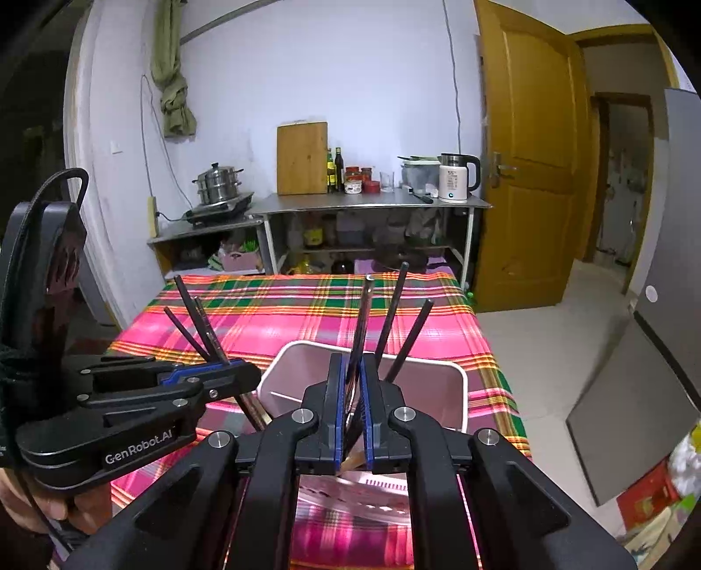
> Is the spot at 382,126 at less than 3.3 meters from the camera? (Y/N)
Y.
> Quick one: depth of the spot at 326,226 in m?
1.56
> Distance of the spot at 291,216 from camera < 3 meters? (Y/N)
Y.
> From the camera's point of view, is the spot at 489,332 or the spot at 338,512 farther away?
spot at 489,332
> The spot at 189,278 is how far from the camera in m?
0.67
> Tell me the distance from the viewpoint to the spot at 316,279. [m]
0.61
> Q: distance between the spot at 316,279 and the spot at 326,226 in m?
1.02
